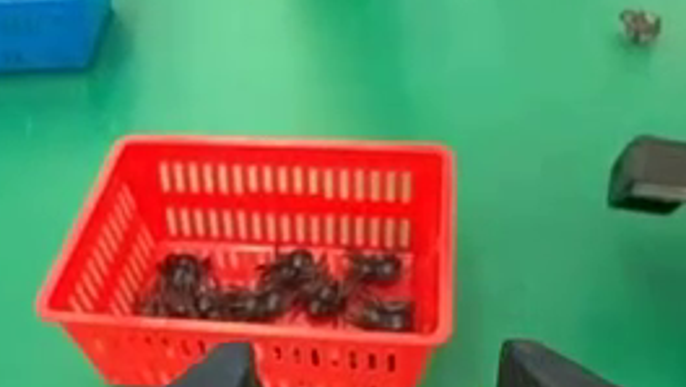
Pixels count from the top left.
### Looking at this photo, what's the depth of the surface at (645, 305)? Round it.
Roughly 15in.

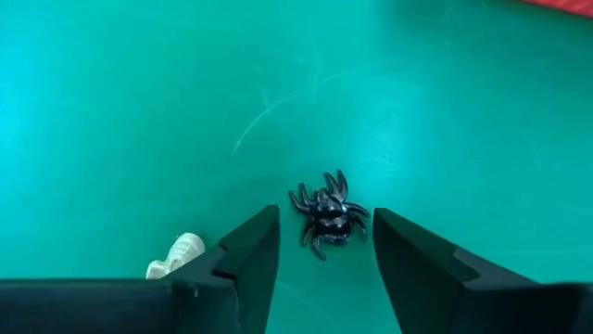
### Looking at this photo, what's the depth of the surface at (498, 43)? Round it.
Roughly 5in.

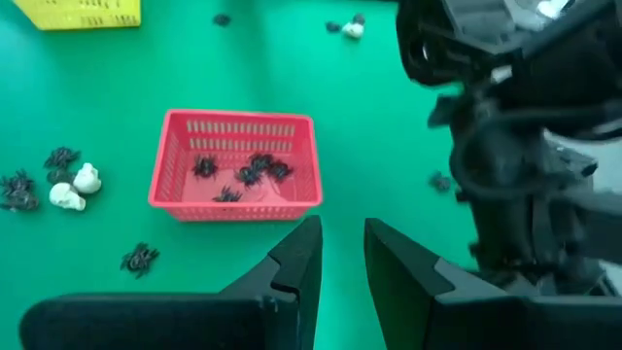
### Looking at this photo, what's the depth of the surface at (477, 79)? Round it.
Roughly 8in.

